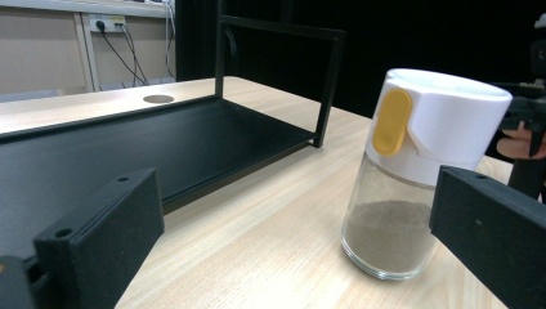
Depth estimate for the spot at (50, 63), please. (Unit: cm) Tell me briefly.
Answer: In this image, the depth of the spot at (50, 63) is roughly 130.7 centimetres.
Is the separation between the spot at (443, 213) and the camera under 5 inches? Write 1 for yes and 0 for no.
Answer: 1
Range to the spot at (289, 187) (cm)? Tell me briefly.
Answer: The distance from the camera to the spot at (289, 187) is 24.0 centimetres.
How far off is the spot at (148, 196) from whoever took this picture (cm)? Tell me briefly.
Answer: From where the picture was taken, the spot at (148, 196) is about 8.2 centimetres away.
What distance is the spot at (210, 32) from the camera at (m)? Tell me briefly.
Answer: From the viewpoint of this photo, the spot at (210, 32) is 1.325 metres away.
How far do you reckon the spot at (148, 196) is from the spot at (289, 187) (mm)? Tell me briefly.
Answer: Measured in 3D, the distance from the spot at (148, 196) to the spot at (289, 187) is 167 millimetres.
